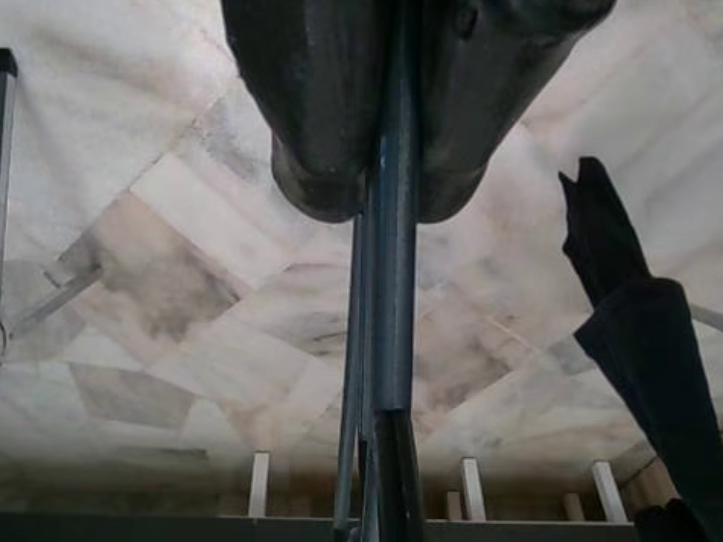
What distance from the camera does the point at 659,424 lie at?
1.623 feet

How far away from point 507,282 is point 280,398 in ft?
2.003

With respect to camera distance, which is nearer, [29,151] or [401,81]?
[401,81]

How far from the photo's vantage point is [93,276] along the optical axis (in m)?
1.057

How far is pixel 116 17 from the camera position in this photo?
74.4cm

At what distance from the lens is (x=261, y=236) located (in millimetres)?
1028

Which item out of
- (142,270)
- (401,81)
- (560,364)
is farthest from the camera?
(560,364)

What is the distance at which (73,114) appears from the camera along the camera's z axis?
0.843 metres

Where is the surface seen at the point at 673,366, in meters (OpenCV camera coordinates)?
(0.256, 0.078, 0.494)

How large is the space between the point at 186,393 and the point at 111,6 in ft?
2.966

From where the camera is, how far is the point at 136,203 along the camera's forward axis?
3.162 ft

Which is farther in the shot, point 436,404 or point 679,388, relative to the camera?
point 436,404

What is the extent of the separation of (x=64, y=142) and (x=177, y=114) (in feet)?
0.588

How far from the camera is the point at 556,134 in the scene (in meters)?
0.893

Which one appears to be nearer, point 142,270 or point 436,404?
point 142,270

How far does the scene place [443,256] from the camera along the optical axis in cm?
108.5

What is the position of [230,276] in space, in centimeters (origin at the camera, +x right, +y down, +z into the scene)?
(-23.6, 0.8, 110.3)

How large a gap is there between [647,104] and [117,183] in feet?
2.617

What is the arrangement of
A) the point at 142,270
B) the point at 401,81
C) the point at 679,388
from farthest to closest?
the point at 142,270 > the point at 679,388 > the point at 401,81

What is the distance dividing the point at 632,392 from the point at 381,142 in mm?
518

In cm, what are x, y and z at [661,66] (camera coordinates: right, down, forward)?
(41.0, -28.0, 81.4)

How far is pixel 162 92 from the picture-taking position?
821 mm

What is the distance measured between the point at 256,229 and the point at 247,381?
0.484 meters
